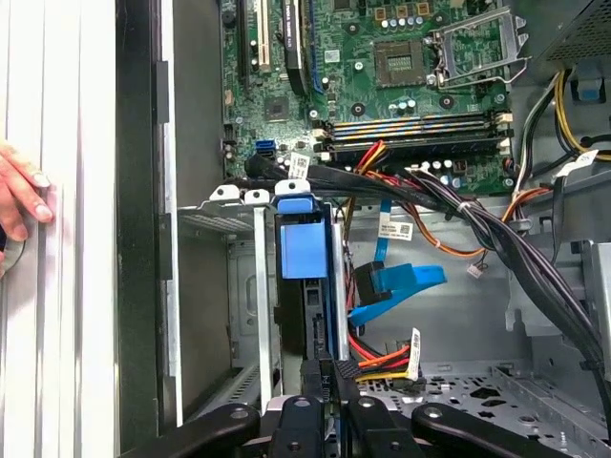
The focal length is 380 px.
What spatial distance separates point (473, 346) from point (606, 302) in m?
0.169

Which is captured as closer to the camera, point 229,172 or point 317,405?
point 317,405

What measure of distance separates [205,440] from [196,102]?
9.01 inches

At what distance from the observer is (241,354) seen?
33.4 cm

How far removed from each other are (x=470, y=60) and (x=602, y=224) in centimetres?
18.1

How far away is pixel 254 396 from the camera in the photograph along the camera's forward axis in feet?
0.779

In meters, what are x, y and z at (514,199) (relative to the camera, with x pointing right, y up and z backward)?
(0.165, 0.026, -0.295)

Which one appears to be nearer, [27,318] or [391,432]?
[391,432]

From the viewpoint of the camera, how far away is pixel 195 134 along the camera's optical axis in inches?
10.13

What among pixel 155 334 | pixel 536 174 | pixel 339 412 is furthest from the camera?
pixel 536 174

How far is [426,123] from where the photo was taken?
31.3 centimetres

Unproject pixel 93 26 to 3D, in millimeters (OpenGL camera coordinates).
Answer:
(-217, 214, -387)

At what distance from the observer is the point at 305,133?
33.0 cm

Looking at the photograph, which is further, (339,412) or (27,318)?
(27,318)

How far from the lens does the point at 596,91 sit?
0.316m

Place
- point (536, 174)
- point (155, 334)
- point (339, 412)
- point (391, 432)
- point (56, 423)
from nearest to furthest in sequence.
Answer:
point (391, 432) < point (339, 412) < point (155, 334) < point (536, 174) < point (56, 423)

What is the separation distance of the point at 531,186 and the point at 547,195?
6.9 cm

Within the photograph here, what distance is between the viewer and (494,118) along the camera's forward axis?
11.84 inches

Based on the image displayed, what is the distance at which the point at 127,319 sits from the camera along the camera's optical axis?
6.77 inches

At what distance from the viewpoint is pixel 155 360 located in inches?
6.68

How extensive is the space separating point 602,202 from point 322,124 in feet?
0.647

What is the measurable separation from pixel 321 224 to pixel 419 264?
6.87 inches

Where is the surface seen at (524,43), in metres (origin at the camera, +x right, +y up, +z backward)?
(0.173, 0.148, -0.293)
